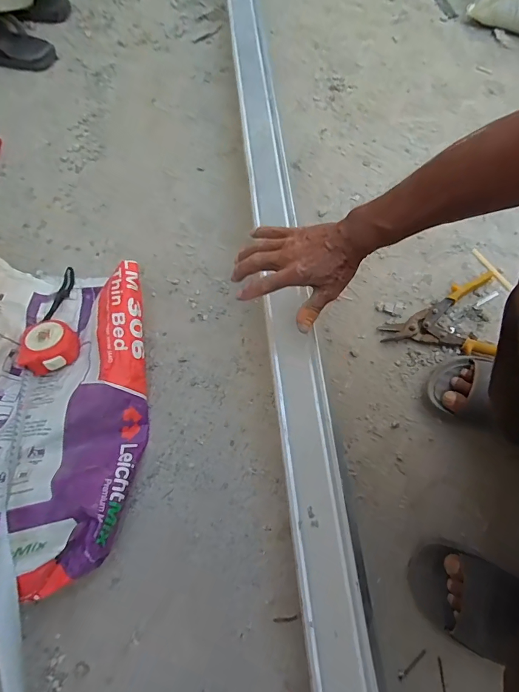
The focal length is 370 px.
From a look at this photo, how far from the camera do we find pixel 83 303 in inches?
26.64

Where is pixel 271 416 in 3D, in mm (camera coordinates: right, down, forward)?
(23, 112, 581)

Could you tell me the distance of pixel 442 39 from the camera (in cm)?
90.6

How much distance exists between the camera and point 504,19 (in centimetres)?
87.9

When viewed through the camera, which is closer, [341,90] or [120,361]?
[120,361]

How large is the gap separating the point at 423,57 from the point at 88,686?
1.315 m

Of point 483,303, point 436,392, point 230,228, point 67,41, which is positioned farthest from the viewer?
point 67,41

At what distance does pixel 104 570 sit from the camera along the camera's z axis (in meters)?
0.518

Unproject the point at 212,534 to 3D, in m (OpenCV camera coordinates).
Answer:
(-0.061, 0.263, 0.522)

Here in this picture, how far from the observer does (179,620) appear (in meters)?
0.491

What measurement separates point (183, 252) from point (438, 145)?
1.939 feet

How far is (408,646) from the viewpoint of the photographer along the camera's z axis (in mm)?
458

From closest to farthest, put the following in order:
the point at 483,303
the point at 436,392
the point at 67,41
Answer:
1. the point at 436,392
2. the point at 483,303
3. the point at 67,41

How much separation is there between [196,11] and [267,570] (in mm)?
1269

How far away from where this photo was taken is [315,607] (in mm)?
405

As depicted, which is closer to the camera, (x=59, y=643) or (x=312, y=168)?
(x=59, y=643)

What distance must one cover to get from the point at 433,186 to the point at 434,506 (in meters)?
0.432

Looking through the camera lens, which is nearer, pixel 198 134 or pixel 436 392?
pixel 436 392

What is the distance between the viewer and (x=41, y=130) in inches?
33.50

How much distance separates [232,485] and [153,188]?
0.583 metres

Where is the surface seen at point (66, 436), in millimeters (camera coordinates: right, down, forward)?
(-259, 127, 545)

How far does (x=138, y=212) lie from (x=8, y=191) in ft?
0.860

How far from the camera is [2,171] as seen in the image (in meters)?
0.814
